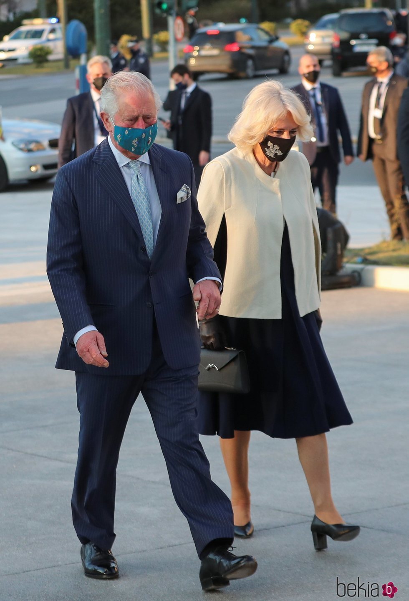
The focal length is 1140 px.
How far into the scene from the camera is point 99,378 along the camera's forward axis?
407 cm

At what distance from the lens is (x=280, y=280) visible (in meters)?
4.52

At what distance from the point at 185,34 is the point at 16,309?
5520 cm

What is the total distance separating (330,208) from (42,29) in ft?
143

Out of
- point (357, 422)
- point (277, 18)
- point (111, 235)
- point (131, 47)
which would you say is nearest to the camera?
point (111, 235)

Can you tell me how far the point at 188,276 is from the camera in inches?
167

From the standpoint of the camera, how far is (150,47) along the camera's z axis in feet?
144

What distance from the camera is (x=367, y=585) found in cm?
406

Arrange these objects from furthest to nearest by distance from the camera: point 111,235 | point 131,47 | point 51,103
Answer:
1. point 51,103
2. point 131,47
3. point 111,235

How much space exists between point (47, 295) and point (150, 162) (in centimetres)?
596

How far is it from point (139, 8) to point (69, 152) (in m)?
54.4

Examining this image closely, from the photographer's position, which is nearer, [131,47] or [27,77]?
[131,47]

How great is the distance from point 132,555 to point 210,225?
134cm

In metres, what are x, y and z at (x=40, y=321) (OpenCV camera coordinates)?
(-1.29, 0.16, 8.98)

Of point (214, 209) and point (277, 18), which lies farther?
point (277, 18)

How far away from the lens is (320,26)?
4169 centimetres

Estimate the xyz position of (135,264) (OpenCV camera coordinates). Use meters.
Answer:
(-0.24, -0.13, 4.00)

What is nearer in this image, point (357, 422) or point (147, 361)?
point (147, 361)

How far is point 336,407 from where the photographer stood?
15.0ft

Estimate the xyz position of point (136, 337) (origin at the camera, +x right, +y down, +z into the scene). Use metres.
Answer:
(-0.24, 0.13, 4.03)

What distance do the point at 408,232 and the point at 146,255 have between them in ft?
26.4

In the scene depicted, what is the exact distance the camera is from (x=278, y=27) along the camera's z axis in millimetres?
67562

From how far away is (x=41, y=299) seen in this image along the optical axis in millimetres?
9781
